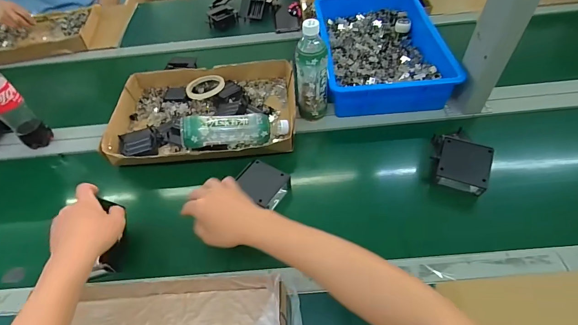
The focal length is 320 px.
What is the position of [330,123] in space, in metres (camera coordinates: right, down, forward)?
(0.095, -0.090, 0.749)

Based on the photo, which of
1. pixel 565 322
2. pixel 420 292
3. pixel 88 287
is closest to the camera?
pixel 420 292

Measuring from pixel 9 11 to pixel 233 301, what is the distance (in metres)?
1.168

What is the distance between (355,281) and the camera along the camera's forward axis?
15.62 inches

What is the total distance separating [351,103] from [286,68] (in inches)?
8.89

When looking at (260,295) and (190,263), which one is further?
(190,263)

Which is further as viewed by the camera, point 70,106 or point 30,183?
point 70,106

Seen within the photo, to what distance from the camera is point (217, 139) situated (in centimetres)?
65.0

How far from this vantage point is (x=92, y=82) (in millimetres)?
1375

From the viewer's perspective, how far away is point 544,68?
3.576 feet

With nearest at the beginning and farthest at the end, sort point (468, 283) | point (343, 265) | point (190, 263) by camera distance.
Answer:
point (343, 265) < point (190, 263) < point (468, 283)

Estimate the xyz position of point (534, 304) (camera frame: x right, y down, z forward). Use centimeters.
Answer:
(56.1, 32.5, 75.8)

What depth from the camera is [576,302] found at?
2.195 ft

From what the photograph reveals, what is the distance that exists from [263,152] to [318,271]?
303mm

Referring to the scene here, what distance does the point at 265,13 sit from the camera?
41.38 inches

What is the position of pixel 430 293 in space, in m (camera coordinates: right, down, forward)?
(0.151, 0.139, 0.350)

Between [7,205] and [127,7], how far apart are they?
78.6 centimetres

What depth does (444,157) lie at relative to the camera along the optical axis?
60.2 cm

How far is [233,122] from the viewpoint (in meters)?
0.650

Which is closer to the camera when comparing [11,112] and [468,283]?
[11,112]

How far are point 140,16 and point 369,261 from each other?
4.754 feet

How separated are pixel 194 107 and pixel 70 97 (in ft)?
2.916

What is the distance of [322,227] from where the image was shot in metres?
0.615
